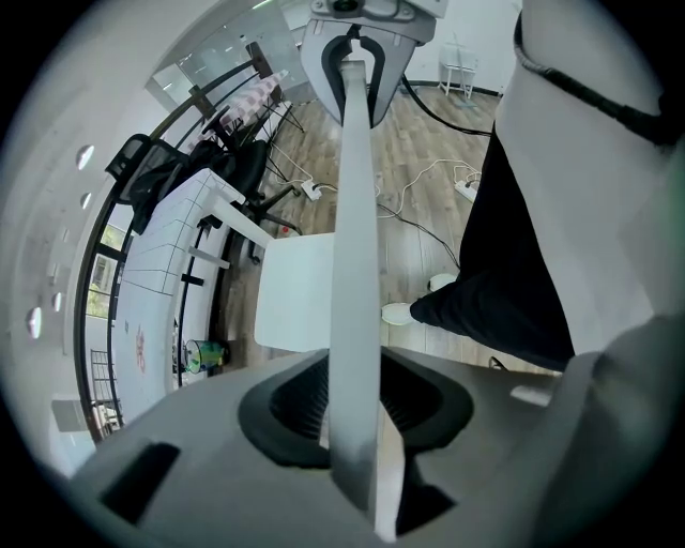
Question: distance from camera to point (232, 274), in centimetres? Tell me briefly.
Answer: Maybe 116.3 centimeters.

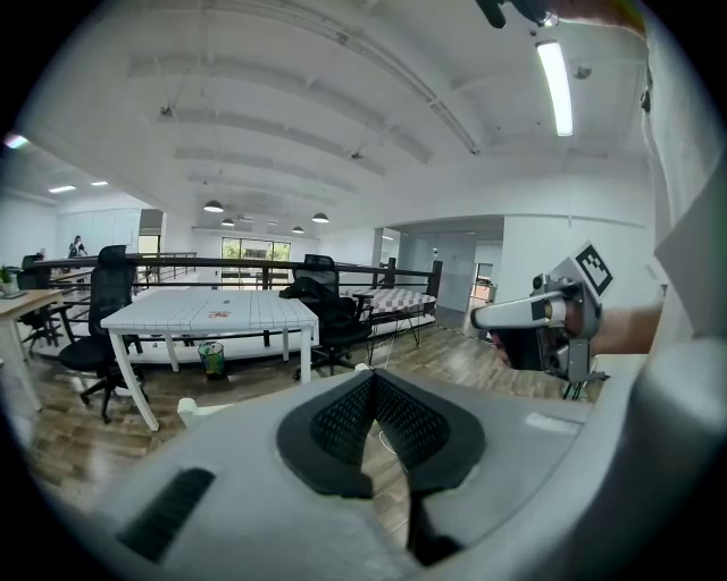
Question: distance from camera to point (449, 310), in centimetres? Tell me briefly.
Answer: Maybe 461.5 centimeters.

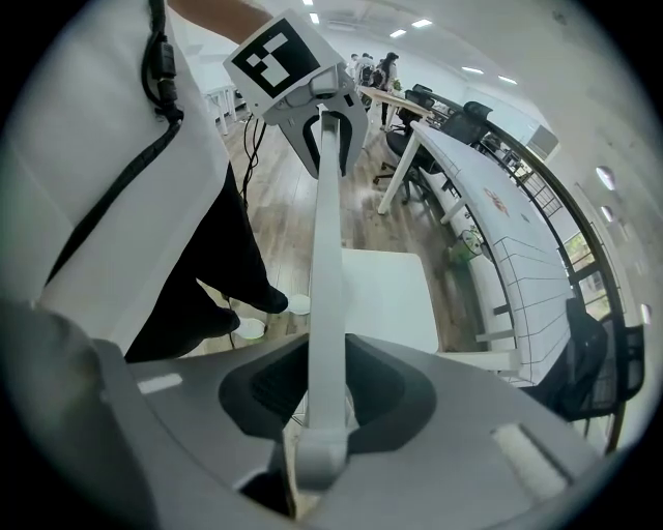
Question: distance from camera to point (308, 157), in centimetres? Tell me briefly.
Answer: Maybe 19.2 centimeters.

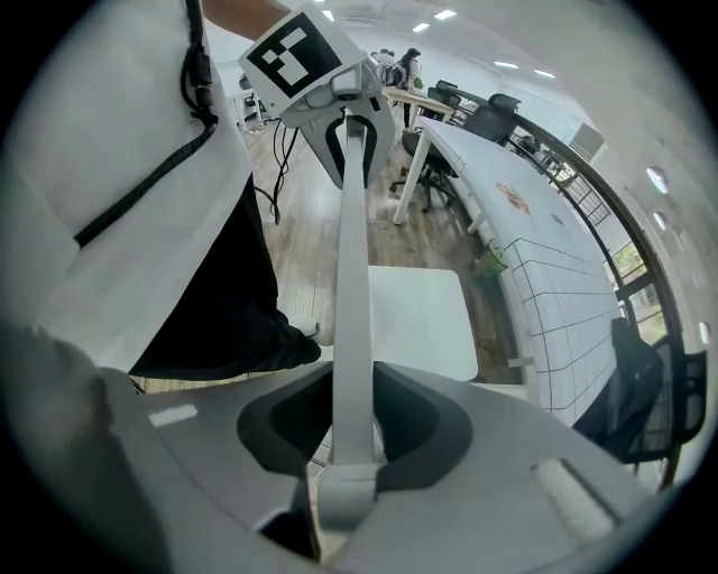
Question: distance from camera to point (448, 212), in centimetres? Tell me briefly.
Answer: Maybe 141.9 centimeters.

